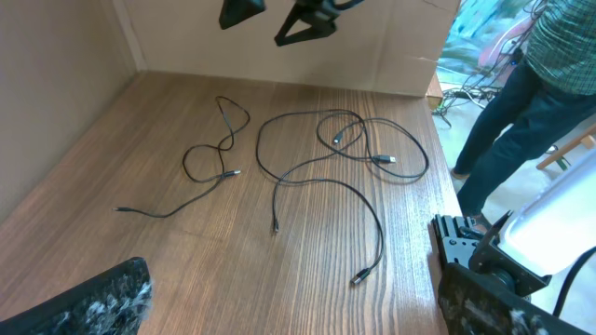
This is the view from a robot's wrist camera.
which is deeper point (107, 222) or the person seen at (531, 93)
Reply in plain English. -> Between point (107, 222) and the person seen at (531, 93), the more distant from the lens is the person seen at (531, 93).
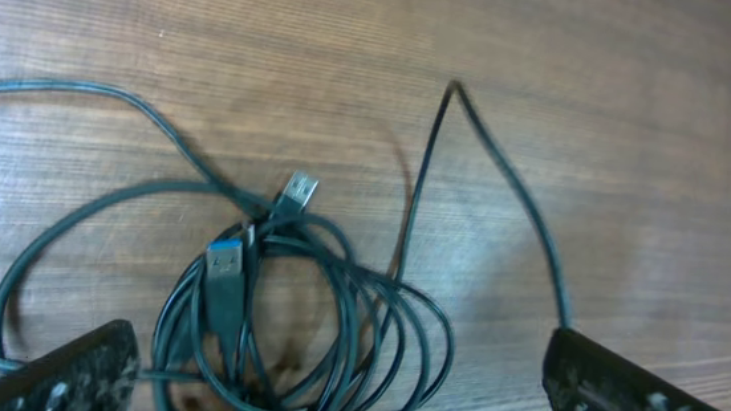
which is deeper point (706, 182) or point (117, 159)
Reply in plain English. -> Between point (706, 182) and point (117, 159), the more distant from the lens is point (706, 182).
